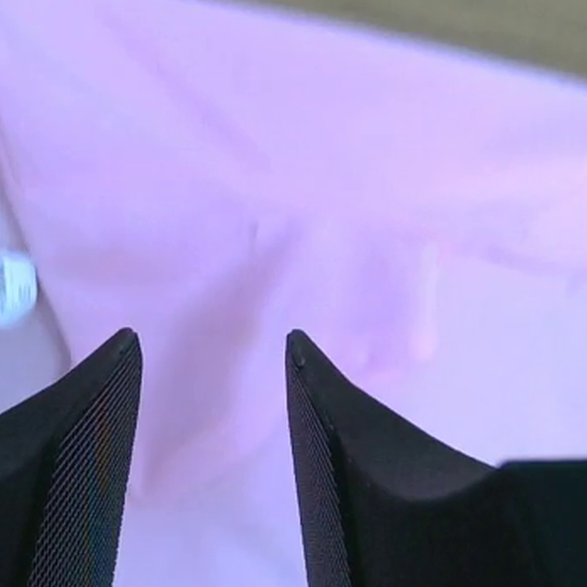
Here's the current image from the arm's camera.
Input: Need depth of the pink cloth located at 527,253 from the camera. Measure in centimeters.
Output: around 31 cm
Input: Please say if the pink cloth located at 527,253 is on the left or right of the tool.
Output: right
